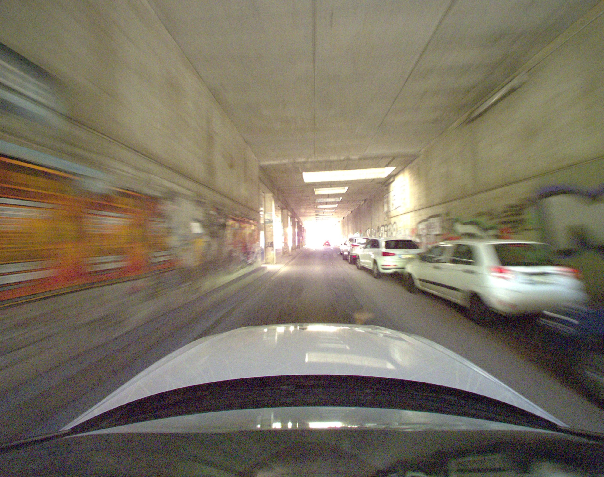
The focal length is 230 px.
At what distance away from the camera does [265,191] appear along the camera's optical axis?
42.4 feet

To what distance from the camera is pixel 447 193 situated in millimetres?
8029

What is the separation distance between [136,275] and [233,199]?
4187 mm

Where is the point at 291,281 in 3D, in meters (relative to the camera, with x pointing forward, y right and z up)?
(8.34, -0.55, -1.59)

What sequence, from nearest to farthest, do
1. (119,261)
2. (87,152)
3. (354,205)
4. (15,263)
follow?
(15,263), (87,152), (119,261), (354,205)

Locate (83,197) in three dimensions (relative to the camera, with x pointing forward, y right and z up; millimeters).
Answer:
(2373, -2339, 411)

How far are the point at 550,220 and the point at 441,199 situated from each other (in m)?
3.97

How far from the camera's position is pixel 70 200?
7.32ft

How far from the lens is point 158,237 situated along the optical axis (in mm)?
3499

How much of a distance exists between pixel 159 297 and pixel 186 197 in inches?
72.4

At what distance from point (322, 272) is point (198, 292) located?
21.2 ft

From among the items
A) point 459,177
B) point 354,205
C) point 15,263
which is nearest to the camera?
point 15,263

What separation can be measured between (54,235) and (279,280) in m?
6.78

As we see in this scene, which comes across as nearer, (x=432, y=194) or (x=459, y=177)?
(x=459, y=177)

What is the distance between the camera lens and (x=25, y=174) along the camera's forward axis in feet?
6.21

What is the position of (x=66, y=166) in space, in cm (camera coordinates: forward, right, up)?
(220, -233, 68)

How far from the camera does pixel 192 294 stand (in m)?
4.39

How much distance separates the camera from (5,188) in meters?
1.77

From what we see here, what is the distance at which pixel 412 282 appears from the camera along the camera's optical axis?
6311mm

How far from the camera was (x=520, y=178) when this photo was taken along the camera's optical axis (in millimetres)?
5204

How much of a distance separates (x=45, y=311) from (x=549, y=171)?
791cm

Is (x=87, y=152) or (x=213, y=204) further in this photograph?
(x=213, y=204)

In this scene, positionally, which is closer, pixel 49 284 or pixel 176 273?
pixel 49 284
